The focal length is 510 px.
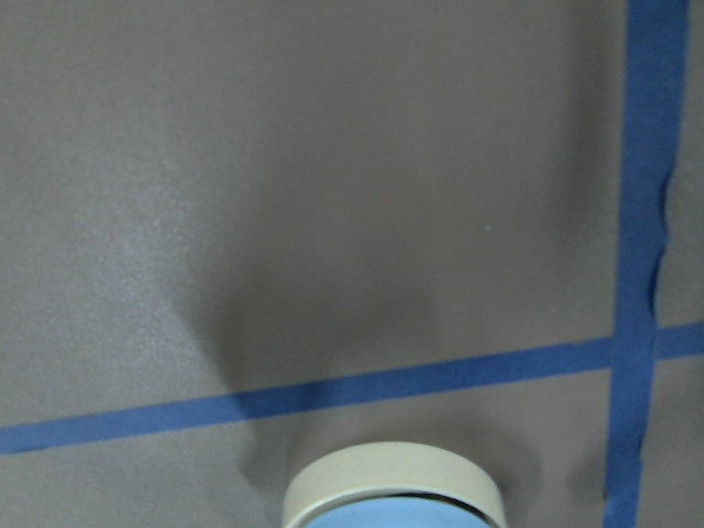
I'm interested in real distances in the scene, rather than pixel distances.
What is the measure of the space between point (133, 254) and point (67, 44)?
0.157 ft

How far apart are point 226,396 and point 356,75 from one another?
0.323 ft

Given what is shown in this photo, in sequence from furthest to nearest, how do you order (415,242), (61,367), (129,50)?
(61,367) → (415,242) → (129,50)

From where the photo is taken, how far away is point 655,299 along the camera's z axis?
0.130 meters

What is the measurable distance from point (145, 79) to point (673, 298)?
134 mm

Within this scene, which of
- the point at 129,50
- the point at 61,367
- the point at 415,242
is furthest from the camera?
the point at 61,367

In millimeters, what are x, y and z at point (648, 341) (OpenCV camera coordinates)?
(80, 20, 137)

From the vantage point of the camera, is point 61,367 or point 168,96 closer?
point 168,96

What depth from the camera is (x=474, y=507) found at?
0.138 meters

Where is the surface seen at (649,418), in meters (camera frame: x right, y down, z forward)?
(0.089, 0.046, 0.152)

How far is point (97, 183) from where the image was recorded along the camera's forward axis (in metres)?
0.115

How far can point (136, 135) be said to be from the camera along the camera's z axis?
0.357ft

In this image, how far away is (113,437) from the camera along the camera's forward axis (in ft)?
0.530

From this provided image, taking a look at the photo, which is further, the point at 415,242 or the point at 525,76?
the point at 415,242

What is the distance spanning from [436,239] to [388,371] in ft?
0.143

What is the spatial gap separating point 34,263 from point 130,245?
0.084 ft

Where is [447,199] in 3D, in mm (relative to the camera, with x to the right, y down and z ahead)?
(22, -15, 116)

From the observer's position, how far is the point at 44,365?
145mm

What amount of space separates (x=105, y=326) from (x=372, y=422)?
0.081 m

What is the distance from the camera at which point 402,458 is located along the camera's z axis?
14.6 centimetres

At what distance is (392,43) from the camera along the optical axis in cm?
9.8

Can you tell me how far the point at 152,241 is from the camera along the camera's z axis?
123 millimetres
